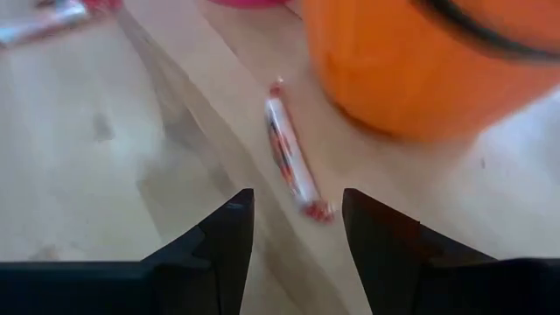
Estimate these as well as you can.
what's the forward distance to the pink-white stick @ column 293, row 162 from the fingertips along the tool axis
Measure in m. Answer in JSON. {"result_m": 0.043}
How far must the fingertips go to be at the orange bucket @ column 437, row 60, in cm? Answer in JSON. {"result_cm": 6.6}
